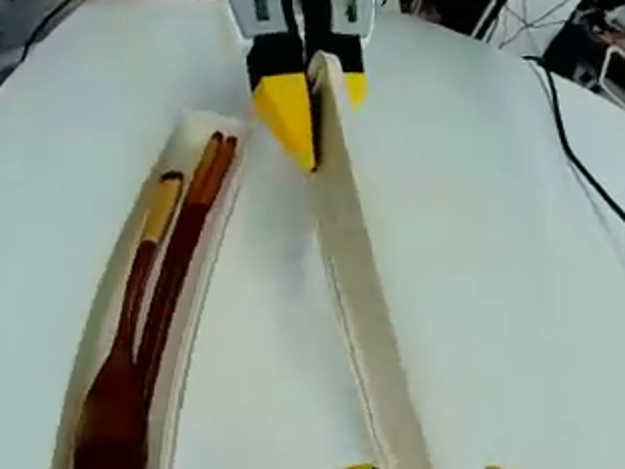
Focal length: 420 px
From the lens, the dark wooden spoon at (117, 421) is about 15.7 cm away.
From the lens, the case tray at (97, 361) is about 18.5 cm away.
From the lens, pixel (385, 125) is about 33.8 cm away.
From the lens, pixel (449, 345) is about 22.7 cm away.
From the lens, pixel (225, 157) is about 26.6 cm away.
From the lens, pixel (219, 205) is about 25.2 cm away.
